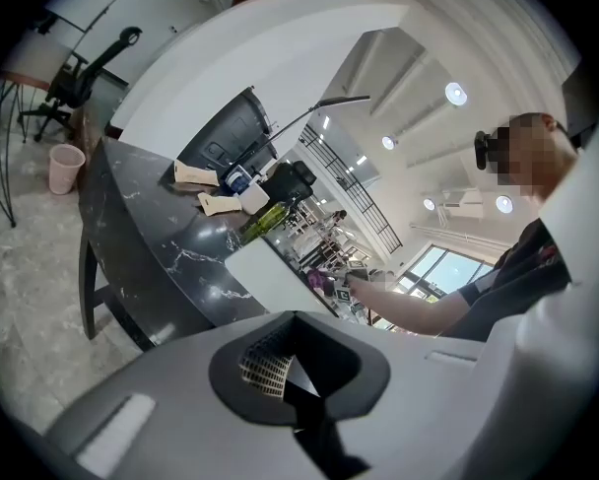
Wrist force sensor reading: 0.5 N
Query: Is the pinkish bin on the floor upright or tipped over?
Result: Upright.
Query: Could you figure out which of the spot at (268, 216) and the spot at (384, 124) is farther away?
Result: the spot at (384, 124)
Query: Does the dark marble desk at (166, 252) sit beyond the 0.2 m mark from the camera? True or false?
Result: false
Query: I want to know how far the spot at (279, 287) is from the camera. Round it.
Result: about 0.3 m
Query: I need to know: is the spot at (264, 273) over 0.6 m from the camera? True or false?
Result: false
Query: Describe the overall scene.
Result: This is a wide, fisheye view of a bright indoor space with white walls and round ceiling lights. A dark marble-patterned desk with several items on it stands on the left, near an office chair and a pinkish bin on a grey floor. A person in dark clothing with a device on their head is on the right, and there are large windows and a cluttered area in the background.
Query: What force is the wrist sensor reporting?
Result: 0.5 N
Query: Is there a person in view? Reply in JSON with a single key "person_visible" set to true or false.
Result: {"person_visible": true}
